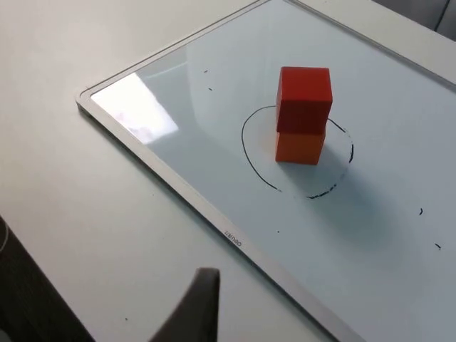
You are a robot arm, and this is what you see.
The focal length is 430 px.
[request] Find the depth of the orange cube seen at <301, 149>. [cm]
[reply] 47.9 centimeters.
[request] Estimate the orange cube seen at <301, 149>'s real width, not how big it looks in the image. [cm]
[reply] 4.9 centimeters.
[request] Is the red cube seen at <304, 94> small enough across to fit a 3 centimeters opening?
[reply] Nope.
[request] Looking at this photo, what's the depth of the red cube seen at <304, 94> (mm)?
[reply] 425 millimeters.
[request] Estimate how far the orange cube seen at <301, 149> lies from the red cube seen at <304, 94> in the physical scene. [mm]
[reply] 73 millimeters.
